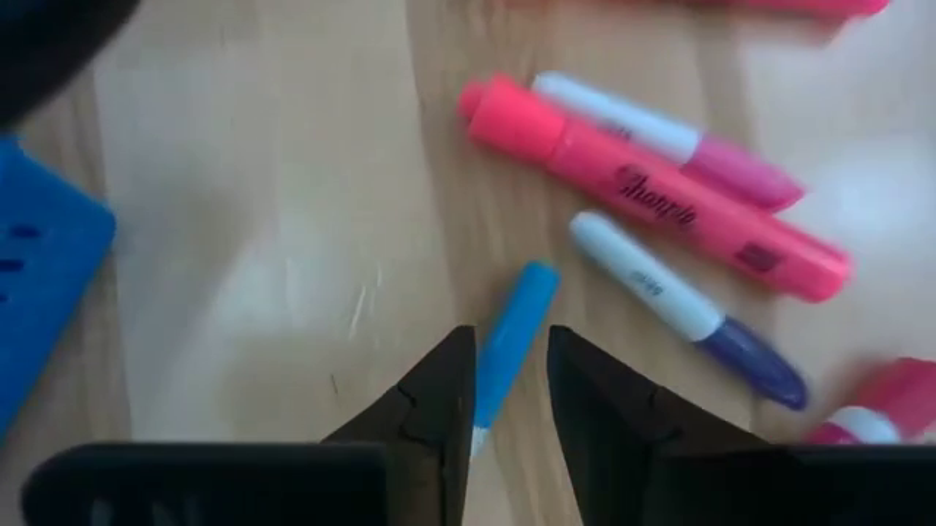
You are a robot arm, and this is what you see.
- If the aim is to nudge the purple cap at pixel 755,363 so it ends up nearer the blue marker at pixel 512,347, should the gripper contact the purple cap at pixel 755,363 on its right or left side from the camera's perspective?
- right
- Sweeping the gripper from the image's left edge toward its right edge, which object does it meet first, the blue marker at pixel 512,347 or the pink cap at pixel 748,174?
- the blue marker
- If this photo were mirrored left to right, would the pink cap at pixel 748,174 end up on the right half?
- no
